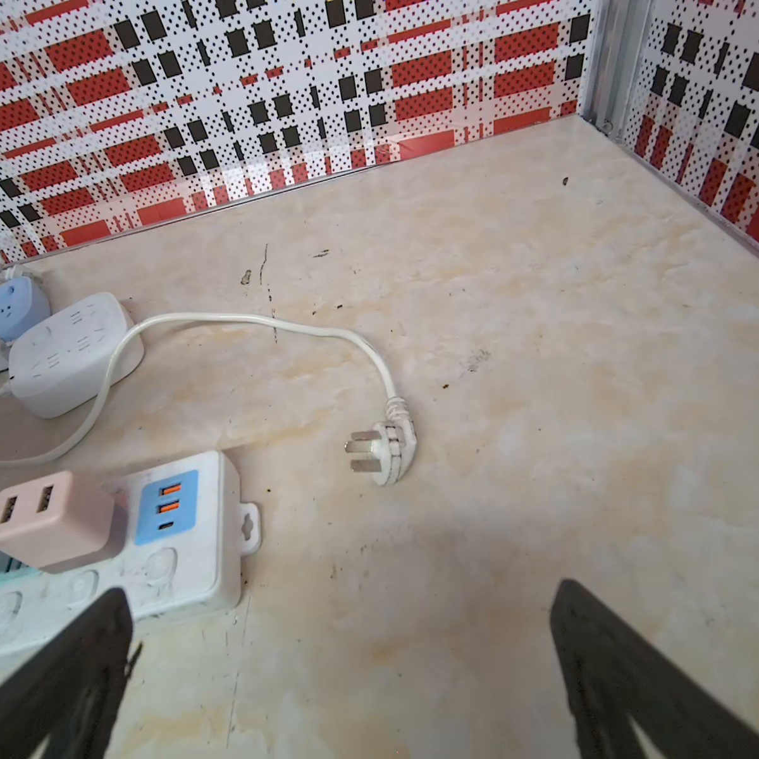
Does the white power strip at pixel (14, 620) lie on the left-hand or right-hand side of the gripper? I'm going with left.
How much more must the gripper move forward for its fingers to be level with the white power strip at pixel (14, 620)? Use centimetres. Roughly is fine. 8 cm ahead.
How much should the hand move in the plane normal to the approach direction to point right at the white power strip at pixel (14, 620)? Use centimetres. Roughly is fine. Move the gripper 16 cm left and 11 cm down.
